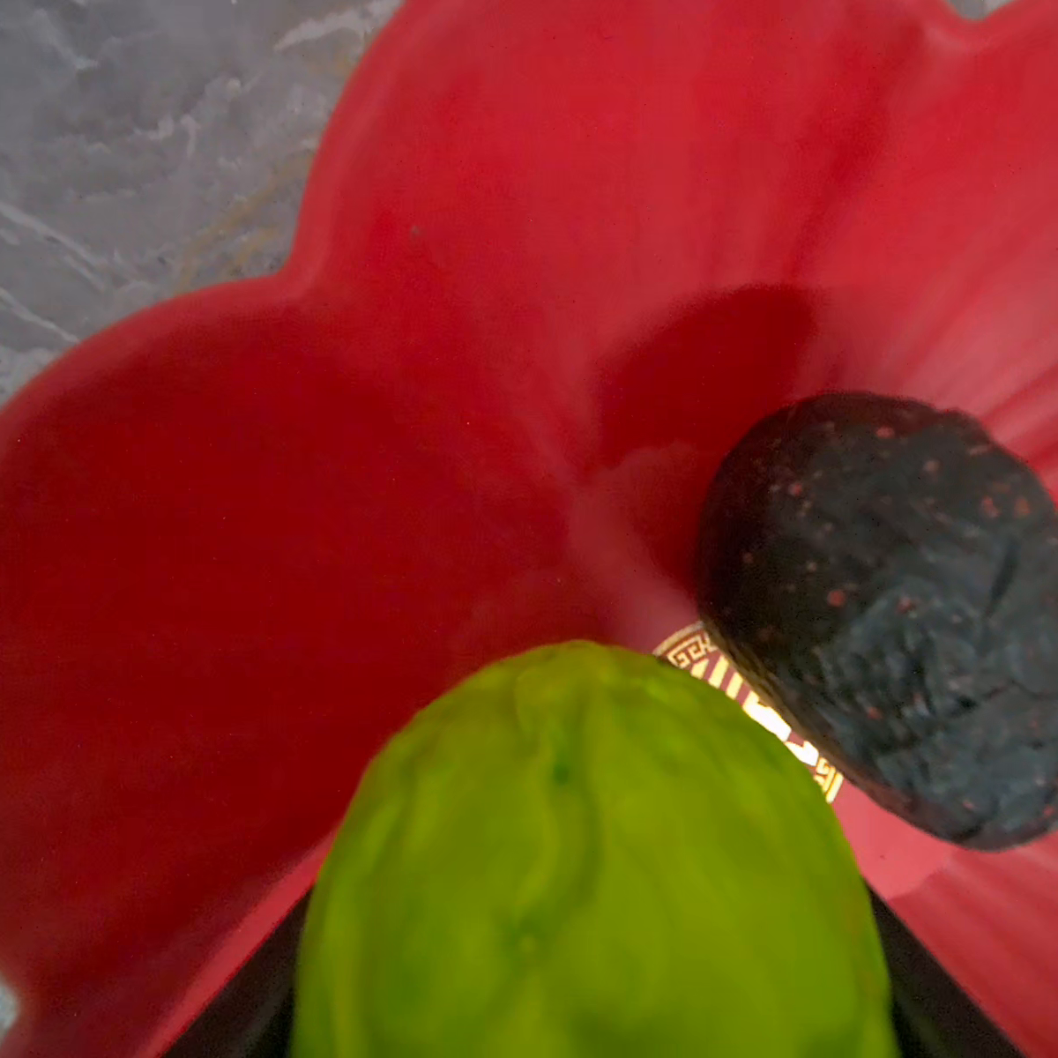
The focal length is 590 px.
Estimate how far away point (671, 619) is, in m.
0.129
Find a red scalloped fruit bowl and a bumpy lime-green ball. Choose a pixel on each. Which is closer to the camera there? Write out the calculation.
Red scalloped fruit bowl: at (653, 218), depth ≈ 8.6 cm
Bumpy lime-green ball: at (501, 916), depth ≈ 5.6 cm
Comparison: 5.6 < 8.6
Answer: bumpy lime-green ball
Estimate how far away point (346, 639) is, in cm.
10.2
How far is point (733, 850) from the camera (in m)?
0.062
